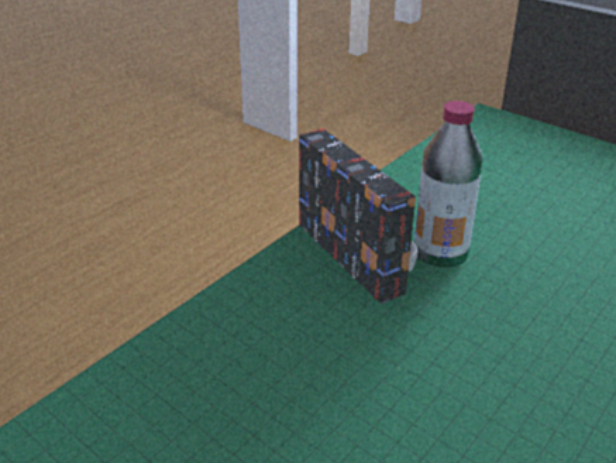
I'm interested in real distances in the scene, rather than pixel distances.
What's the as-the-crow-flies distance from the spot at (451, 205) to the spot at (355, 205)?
About 10 centimeters
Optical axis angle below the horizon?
About 36 deg
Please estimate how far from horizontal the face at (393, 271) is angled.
About 90 deg
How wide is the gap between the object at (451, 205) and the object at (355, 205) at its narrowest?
About 5 centimeters
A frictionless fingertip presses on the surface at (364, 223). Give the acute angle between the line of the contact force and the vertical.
About 90 deg
